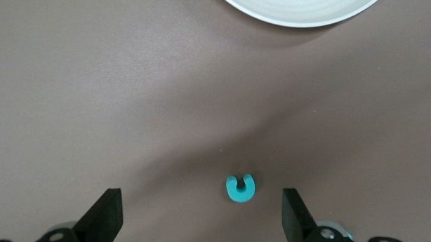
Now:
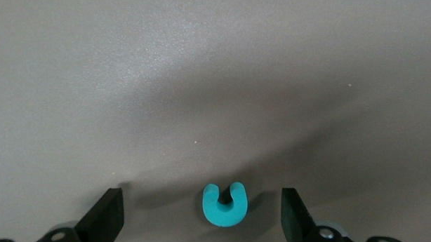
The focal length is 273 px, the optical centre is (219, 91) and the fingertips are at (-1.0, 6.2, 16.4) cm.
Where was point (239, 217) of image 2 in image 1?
[249, 195]
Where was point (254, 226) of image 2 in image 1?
[260, 201]
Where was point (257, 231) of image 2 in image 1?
[261, 204]
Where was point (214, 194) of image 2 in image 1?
[234, 182]
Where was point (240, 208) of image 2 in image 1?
[250, 190]
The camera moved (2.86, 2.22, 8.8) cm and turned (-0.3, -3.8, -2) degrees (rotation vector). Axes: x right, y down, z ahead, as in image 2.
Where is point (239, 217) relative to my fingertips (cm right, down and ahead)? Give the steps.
Same point in image 1: (249, 195)
Lens distortion: small
With the camera's turn undone = (249, 195) rotated by (0.3, 3.8, 2) degrees = (264, 196)
Shift in x = 264 - 239 = 25 px
Pixels from centre = 264 - 219 = 45 px
Depth = (focal length · move right - pixels from centre · move ahead) / shift = (273 · 2.86 - 45 · 8.8) / 25 = (780.78 - 396) / 25 = 384.78 / 25 = 15.4 cm
Right of the camera = (x - centre x) · depth / focal length = (239 - 219) · 15.4 / 273 = 1.1 cm
Down from the camera = (y - centre y) · depth / focal length = (217 - 91) · 15.4 / 273 = 7.1 cm
From the fingertips = (right, down, depth) - fingertips = (1.1, 7.1, 15.4) - (-1.0, 6.2, 16.4) = (2.1, 0.9, -1.0) cm
Would closing now pinch that exact spot? maybe
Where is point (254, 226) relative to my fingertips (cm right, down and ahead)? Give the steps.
Same point in image 1: (260, 201)
Lens distortion: small
With the camera's turn undone = (260, 201) rotated by (0.3, 3.8, 2) degrees = (275, 202)
Shift in y = 202 - 226 = -24 px
Pixels from centre = 202 - 91 = 111 px
Depth = (focal length · move down - pixels from centre · move ahead) / shift = (273 · 2.22 - 111 · 8.8) / (-24) = (606.06 - 976.8) / (-24) = -370.74 / (-24) = 15.4 cm
Right of the camera = (x - centre x) · depth / focal length = (254 - 219) · 15.4 / 273 = 2.0 cm
Down from the camera = (y - centre y) · depth / focal length = (226 - 91) · 15.4 / 273 = 7.6 cm
From the fingertips = (right, down, depth) - fingertips = (2.0, 7.6, 15.4) - (-1.0, 6.2, 16.4) = (3.0, 1.4, -1.0) cm
Would closing now pinch that exact spot? maybe
